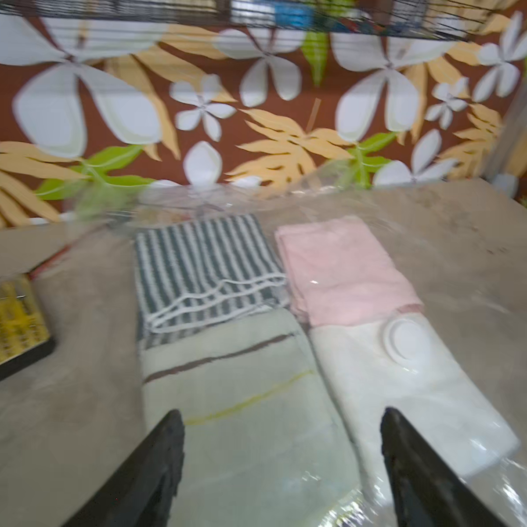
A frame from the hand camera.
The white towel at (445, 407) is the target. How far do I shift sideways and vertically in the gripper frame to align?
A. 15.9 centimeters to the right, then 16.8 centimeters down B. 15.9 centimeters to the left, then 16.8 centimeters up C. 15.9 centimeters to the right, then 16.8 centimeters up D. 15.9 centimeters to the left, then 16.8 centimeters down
A

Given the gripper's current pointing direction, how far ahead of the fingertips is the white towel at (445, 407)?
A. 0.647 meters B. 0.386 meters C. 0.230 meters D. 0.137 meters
D

